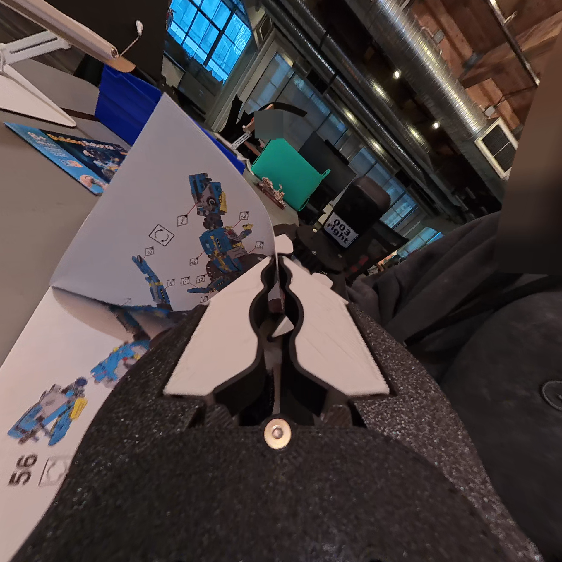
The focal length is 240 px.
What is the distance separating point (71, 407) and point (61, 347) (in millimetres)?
45

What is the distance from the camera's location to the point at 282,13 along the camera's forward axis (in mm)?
4582

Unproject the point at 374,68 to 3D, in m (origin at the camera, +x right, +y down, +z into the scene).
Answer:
(1.750, -3.996, 4.425)

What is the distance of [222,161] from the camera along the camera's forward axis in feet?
0.398

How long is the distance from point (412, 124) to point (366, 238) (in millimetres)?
4953

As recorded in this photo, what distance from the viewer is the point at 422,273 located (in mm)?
408

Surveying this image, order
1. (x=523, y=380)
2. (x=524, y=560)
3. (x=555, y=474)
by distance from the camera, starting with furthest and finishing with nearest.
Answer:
(x=523, y=380)
(x=555, y=474)
(x=524, y=560)

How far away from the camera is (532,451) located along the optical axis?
18.0cm

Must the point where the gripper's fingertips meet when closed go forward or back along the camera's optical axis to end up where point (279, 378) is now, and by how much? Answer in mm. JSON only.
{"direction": "forward", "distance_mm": 143}

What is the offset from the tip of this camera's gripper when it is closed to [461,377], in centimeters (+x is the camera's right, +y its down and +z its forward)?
(19.3, 11.7, 9.9)

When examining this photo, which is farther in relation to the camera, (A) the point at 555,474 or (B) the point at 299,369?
(A) the point at 555,474

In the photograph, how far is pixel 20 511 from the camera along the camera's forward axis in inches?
4.37

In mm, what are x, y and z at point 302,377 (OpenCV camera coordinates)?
(6, 29, 70)

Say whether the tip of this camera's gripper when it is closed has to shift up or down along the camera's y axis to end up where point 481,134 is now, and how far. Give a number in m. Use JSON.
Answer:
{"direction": "up", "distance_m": 1.829}

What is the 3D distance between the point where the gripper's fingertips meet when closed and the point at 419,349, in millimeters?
271

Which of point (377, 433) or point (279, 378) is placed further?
point (279, 378)

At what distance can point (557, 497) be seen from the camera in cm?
16.1

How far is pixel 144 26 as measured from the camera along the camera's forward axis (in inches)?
15.63

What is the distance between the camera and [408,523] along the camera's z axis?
0.131 ft

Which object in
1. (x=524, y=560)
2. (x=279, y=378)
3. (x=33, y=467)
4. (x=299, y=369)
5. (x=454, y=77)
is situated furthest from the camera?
(x=454, y=77)

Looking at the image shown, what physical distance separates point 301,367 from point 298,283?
45 mm

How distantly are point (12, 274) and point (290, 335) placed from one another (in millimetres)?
297

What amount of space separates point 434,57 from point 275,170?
2933mm

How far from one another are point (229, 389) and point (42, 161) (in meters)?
0.400

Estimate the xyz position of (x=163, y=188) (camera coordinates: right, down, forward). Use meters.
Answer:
(-0.065, -0.052, 0.131)

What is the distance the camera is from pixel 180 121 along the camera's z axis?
11.0 cm
